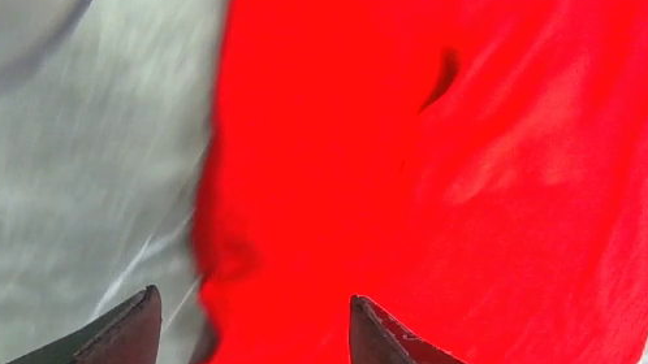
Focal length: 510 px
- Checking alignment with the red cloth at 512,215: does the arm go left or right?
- right
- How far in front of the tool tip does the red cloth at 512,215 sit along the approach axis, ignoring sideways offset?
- 13.7 cm
